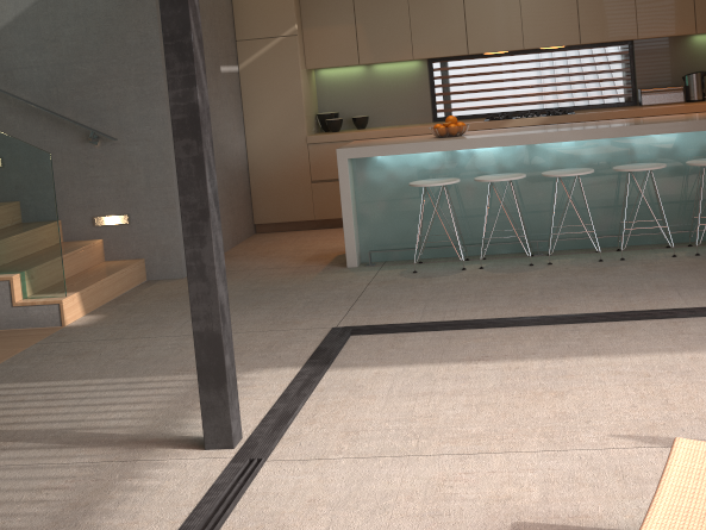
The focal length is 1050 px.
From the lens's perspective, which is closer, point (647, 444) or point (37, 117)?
point (647, 444)

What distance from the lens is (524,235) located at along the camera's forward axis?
7877mm

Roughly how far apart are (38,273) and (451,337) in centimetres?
287

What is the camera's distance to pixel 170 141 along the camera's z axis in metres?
8.06

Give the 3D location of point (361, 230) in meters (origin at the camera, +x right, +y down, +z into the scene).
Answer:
(0.06, -0.27, 8.09)

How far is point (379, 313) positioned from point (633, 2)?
4689 mm

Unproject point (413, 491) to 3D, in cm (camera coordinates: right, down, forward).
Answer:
(21, 78, 378)

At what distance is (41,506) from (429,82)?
7.11 m

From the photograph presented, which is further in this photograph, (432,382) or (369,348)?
(369,348)

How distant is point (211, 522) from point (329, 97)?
23.8 feet

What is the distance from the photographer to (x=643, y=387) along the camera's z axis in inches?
182

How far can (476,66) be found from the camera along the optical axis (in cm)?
1028

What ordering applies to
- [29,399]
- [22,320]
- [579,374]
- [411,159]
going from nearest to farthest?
1. [579,374]
2. [29,399]
3. [22,320]
4. [411,159]

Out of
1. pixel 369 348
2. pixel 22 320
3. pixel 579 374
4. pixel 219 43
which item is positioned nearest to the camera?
pixel 579 374

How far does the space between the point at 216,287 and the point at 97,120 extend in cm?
432

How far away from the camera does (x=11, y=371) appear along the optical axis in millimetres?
5923

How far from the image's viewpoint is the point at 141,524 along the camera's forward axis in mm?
3696

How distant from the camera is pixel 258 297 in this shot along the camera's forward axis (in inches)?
285

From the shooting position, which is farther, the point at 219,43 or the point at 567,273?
the point at 219,43

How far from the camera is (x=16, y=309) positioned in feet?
22.8

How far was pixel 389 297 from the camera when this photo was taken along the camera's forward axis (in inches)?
269

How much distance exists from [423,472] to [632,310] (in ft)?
7.81

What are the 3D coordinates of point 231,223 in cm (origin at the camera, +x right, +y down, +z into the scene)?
(-109, -38, 949)
